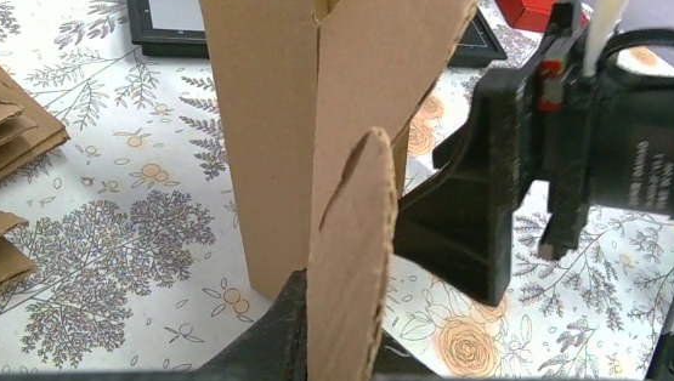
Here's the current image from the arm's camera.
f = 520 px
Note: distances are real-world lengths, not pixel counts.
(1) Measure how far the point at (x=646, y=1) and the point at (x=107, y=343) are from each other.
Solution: 65.5 cm
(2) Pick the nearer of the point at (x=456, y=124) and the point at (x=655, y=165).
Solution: the point at (x=655, y=165)
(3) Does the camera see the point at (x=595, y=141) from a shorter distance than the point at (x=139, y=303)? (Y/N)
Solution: Y
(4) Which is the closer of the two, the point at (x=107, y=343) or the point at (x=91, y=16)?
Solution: the point at (x=107, y=343)
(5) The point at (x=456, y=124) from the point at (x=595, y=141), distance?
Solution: 22.6 cm
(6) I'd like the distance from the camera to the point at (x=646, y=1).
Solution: 60.7 cm
